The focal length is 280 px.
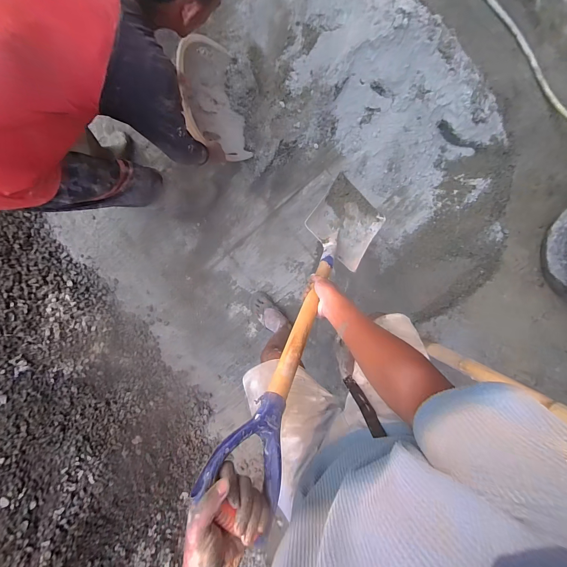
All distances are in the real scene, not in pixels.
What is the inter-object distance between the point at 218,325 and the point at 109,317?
526 mm

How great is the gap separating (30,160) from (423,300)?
1422 millimetres

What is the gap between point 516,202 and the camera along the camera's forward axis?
4.221 feet

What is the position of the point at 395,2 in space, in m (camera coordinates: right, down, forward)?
(0.370, -0.929, 0.941)

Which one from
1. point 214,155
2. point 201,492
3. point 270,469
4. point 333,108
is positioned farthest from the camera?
point 333,108

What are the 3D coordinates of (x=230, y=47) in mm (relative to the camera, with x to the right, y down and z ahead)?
(-227, -1010, 1219)

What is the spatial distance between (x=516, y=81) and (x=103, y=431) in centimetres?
233.9

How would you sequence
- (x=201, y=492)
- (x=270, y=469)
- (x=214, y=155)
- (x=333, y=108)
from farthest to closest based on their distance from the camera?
(x=333, y=108) > (x=214, y=155) > (x=270, y=469) > (x=201, y=492)

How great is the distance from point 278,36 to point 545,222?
1.432 meters

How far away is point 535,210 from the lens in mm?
1280

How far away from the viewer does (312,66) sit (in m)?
1.208

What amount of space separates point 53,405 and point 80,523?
1.459 ft

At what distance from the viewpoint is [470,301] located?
4.330 feet

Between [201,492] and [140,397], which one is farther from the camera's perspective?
[140,397]

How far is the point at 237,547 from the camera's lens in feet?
1.130

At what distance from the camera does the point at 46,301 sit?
1278 millimetres

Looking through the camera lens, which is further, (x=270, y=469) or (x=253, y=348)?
(x=253, y=348)

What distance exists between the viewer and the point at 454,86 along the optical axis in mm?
1040

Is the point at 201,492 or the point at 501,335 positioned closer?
the point at 201,492

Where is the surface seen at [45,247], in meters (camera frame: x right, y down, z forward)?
(-1.100, -0.165, 1.314)

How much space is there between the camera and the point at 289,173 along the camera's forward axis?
1301 millimetres

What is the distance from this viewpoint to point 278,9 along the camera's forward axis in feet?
3.974

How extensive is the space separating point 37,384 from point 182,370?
0.555 metres
